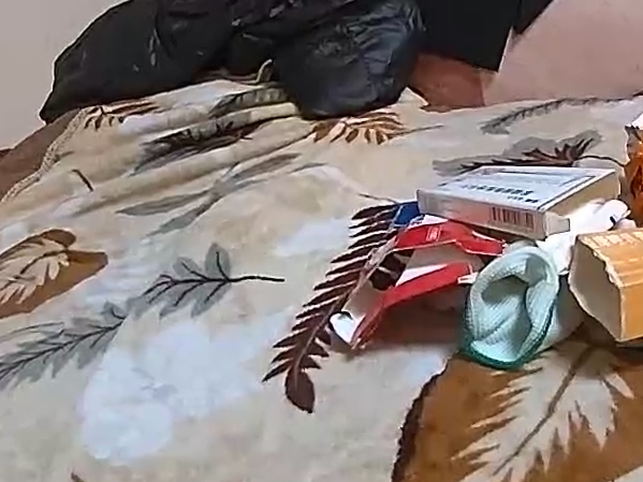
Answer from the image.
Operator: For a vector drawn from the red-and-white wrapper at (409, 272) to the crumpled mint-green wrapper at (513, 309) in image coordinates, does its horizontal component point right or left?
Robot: right
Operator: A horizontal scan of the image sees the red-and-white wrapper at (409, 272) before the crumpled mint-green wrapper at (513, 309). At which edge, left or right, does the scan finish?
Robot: right
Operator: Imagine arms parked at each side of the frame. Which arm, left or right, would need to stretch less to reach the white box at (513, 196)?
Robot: right
